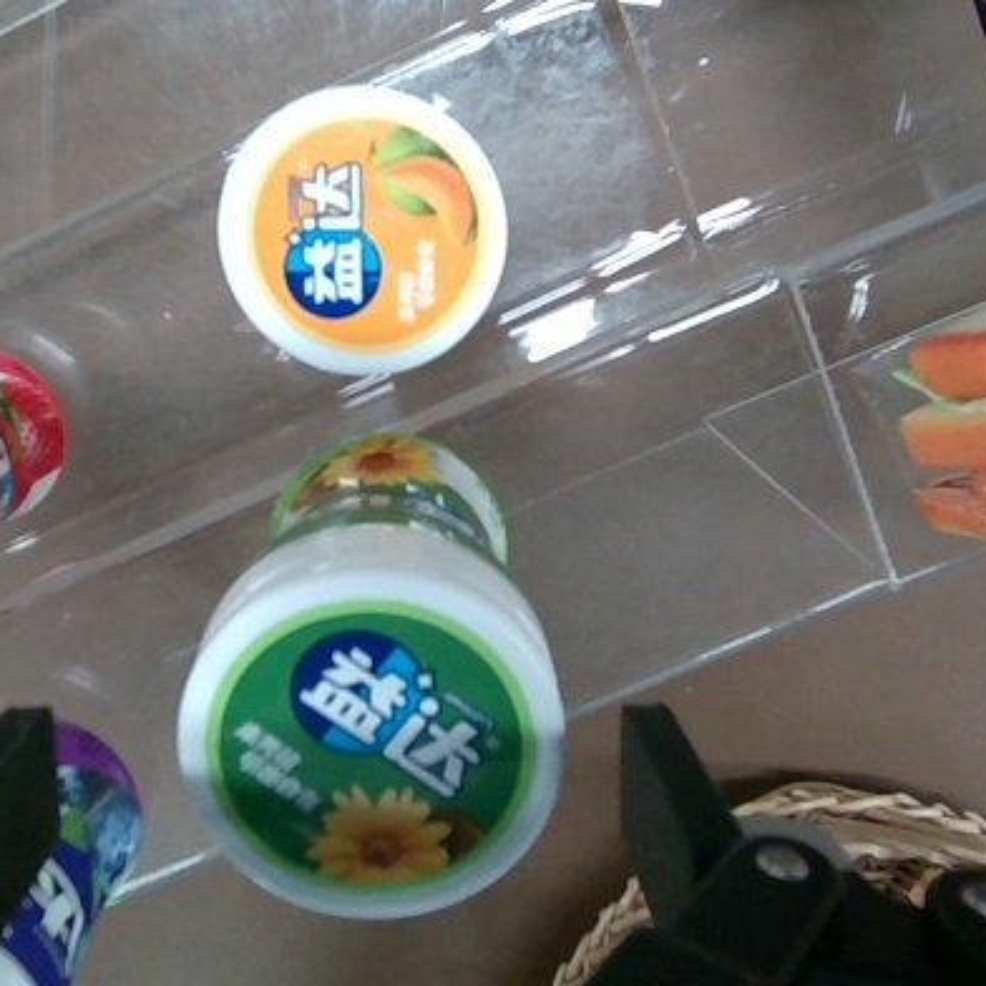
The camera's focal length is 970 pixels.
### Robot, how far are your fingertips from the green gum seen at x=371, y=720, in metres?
0.022 metres

